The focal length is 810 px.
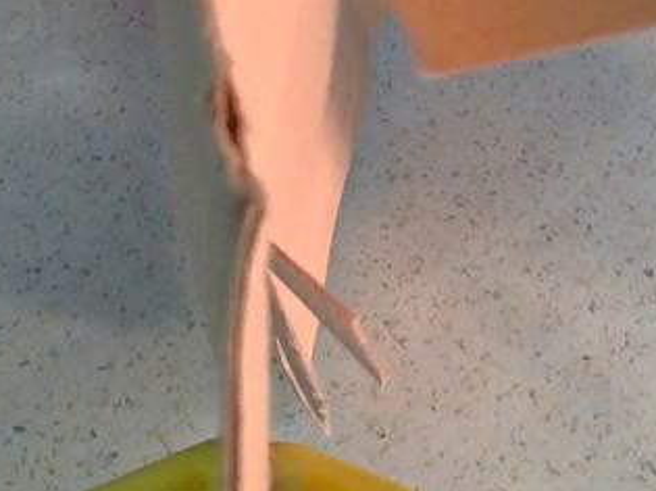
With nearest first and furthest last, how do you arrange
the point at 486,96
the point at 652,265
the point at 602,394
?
the point at 602,394 < the point at 652,265 < the point at 486,96

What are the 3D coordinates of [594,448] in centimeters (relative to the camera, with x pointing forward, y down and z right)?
(31.0, 7.3, 9.6)

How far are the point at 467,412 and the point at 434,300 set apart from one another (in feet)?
0.151

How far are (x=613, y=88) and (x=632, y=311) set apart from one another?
4.28 inches

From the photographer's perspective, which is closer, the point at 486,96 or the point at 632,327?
the point at 632,327

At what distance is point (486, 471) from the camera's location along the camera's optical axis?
30.6cm

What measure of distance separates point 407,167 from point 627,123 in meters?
0.101

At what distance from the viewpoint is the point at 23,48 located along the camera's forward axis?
15.28 inches

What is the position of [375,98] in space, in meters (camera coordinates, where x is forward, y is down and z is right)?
(0.377, -0.068, 0.022)

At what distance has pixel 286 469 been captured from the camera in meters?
0.083

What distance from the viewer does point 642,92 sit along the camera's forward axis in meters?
0.379

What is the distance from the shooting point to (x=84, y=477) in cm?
30.1

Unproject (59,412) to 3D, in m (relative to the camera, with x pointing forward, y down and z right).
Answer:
(0.311, 0.065, -0.105)

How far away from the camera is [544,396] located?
0.318m

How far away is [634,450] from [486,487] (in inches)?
2.19

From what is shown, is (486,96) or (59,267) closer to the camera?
(59,267)

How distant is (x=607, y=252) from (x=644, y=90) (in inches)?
3.43

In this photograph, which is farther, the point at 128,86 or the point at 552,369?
the point at 128,86

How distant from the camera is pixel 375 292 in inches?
13.20

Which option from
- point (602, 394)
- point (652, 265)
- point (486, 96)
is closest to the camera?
point (602, 394)

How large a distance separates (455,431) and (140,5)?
0.255 meters

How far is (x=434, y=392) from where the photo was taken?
0.318 meters

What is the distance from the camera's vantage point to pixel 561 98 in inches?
14.88
